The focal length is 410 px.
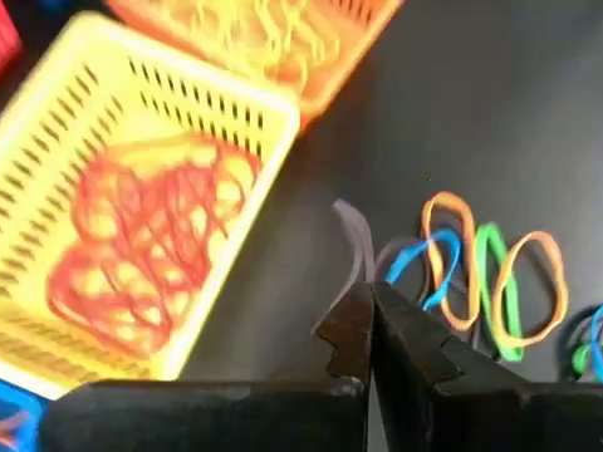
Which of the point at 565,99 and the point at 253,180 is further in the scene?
the point at 565,99

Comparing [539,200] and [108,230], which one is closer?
[108,230]

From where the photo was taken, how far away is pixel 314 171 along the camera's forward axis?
0.810 ft

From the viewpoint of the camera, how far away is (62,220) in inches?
8.89

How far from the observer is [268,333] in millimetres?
223

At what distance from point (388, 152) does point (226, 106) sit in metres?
0.102

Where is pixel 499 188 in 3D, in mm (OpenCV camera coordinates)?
(126, -24, 249)

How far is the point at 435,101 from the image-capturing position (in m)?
0.262

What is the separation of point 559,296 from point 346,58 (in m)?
0.199

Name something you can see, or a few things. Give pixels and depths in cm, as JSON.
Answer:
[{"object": "yellow basket", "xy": [216, 92], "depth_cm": 20.4}]

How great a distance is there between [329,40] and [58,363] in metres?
0.231

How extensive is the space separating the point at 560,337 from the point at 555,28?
0.716 ft

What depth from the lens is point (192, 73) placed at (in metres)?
0.199

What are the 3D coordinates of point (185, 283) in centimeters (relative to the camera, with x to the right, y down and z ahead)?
(-6.2, 3.1, 22.3)

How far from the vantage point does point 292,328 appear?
0.224 meters

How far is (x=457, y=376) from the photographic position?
0.058 meters

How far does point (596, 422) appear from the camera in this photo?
3.3 cm

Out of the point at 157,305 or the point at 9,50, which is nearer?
the point at 157,305
